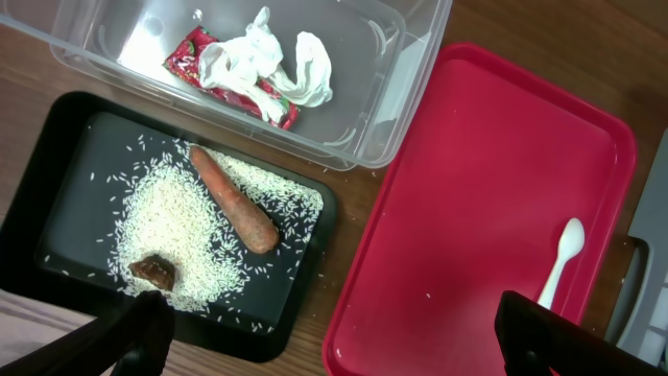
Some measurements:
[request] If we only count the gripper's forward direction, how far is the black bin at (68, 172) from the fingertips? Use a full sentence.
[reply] Only counting the approach direction, the black bin at (68, 172) is forward of the fingertip plane by 22.8 centimetres.
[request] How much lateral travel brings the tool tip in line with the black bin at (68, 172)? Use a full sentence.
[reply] Lining my fingers up with the black bin at (68, 172) takes a sideways move of 25.9 centimetres to the left.
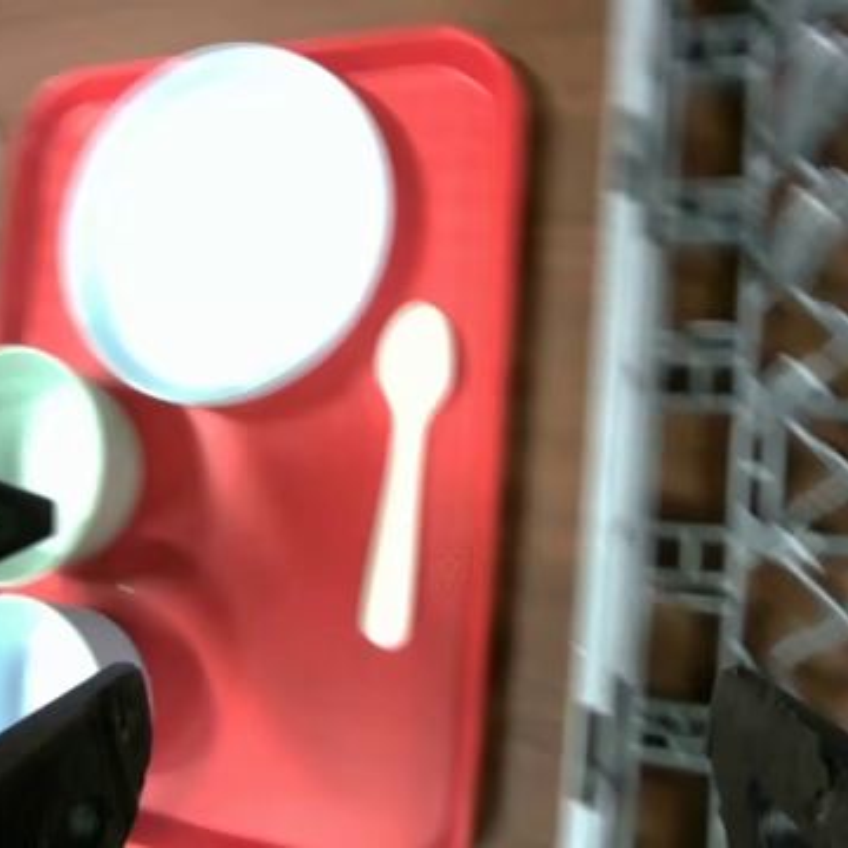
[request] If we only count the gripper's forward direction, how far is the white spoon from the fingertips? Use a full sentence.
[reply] Only counting the approach direction, the white spoon is forward of the fingertip plane by 24.0 centimetres.
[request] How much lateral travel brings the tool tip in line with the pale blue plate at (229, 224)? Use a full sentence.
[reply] Lining my fingers up with the pale blue plate takes a sideways move of 10.6 centimetres to the left.
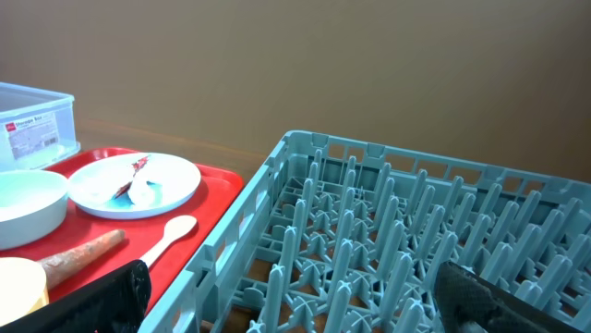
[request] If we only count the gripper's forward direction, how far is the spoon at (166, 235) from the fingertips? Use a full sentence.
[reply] Only counting the approach direction, the spoon at (166, 235) is forward of the fingertip plane by 23.0 centimetres.
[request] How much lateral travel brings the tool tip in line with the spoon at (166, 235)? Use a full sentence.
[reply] Lining my fingers up with the spoon at (166, 235) takes a sideways move of 15.9 centimetres to the left.
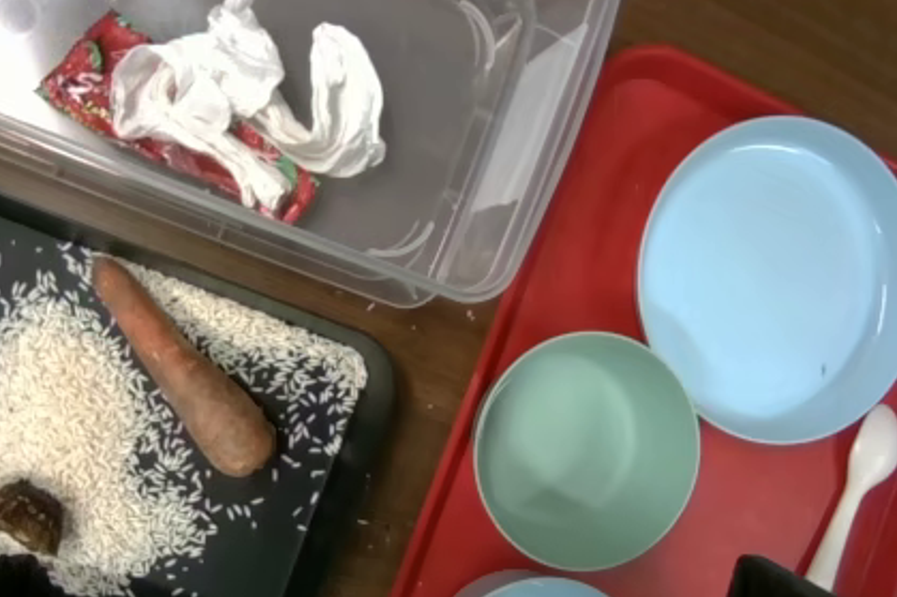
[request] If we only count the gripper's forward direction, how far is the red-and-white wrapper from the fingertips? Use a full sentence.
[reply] Only counting the approach direction, the red-and-white wrapper is forward of the fingertip plane by 27.9 centimetres.
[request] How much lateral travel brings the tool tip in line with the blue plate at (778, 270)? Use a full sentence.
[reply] Lining my fingers up with the blue plate takes a sideways move of 22.5 centimetres to the right.
